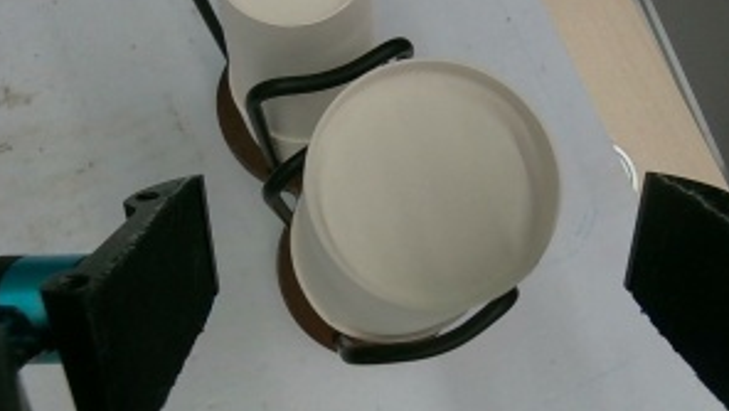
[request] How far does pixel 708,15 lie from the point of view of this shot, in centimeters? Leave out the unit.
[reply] 110.1
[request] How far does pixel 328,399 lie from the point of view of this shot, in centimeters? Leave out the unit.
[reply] 29.6
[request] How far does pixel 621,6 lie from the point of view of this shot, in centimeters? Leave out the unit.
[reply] 38.1
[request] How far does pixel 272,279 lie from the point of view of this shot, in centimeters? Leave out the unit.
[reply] 30.8
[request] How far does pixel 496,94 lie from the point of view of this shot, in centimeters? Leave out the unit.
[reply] 11.8
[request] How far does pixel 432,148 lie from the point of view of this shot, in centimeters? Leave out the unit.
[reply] 11.5
